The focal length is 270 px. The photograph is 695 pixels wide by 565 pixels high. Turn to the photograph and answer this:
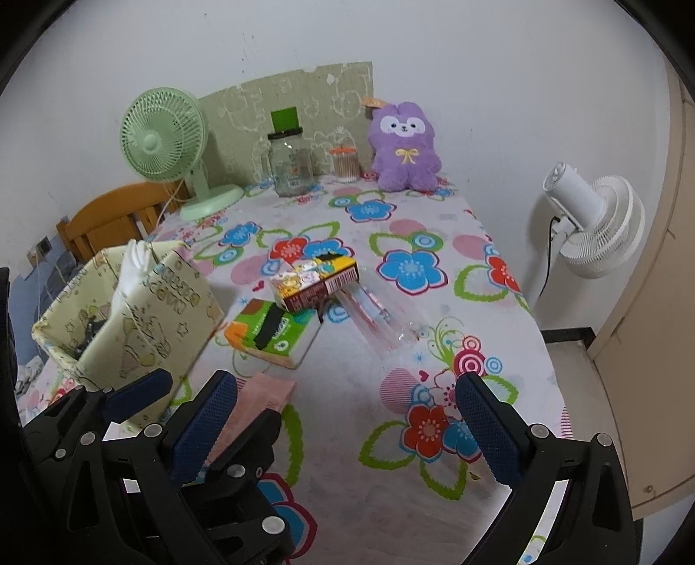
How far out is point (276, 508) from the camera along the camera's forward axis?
13.1 cm

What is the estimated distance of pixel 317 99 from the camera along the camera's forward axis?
0.49 meters

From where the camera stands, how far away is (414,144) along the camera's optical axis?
442 mm

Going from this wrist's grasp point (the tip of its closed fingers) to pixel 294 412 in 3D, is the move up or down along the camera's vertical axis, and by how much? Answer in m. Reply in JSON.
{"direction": "down", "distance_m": 0.049}

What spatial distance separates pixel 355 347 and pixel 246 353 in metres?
0.10

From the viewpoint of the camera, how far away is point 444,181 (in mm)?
520

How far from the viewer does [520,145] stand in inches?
19.17

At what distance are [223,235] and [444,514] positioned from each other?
0.48m

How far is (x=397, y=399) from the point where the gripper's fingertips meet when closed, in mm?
78

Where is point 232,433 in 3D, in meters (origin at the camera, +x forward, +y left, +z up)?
(0.165, 0.083, -0.099)

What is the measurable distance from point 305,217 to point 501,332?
34.7cm

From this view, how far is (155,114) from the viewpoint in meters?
0.32

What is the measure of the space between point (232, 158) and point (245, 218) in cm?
27.9

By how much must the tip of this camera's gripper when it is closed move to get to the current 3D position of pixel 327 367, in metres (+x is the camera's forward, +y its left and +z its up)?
(0.085, 0.015, -0.021)

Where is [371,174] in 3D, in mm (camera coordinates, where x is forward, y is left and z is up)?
(588, -63, 294)

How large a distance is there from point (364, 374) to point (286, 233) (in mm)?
270

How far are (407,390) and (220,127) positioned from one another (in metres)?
0.72

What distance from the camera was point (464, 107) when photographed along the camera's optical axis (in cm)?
45.9

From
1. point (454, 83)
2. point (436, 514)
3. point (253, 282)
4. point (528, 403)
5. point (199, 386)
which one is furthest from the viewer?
point (454, 83)

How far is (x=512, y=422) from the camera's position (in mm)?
68

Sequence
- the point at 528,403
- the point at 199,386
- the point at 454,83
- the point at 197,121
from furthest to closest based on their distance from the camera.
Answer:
the point at 454,83, the point at 197,121, the point at 199,386, the point at 528,403

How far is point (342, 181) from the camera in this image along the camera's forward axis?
557 millimetres

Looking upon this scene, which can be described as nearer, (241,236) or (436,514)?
(436,514)

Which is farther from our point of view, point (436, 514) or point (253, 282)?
point (253, 282)

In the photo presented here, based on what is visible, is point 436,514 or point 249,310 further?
point 249,310

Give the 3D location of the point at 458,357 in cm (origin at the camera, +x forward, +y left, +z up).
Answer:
(20.5, -9.4, -5.0)

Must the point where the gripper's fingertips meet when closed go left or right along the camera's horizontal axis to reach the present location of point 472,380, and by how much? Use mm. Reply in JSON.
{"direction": "right", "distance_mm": 52}
